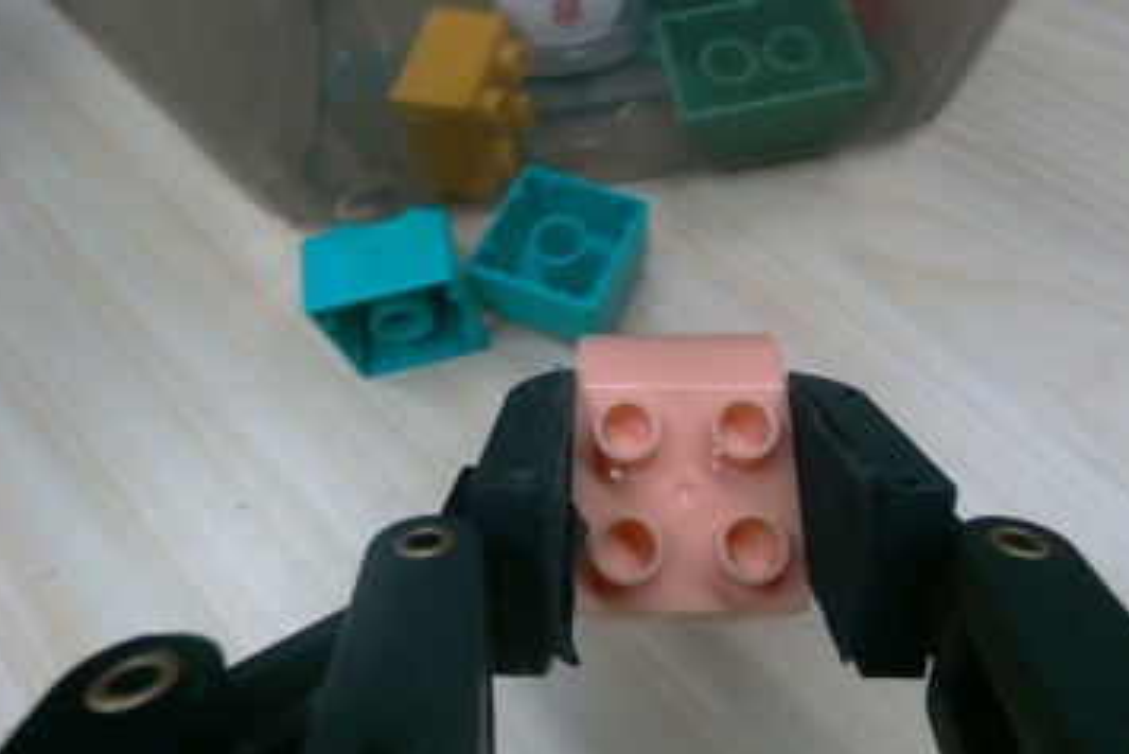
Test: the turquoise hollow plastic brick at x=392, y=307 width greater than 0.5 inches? yes
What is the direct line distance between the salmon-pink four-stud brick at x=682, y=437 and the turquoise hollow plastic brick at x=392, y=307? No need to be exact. 3 inches
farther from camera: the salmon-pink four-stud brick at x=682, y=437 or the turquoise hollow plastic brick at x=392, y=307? the turquoise hollow plastic brick
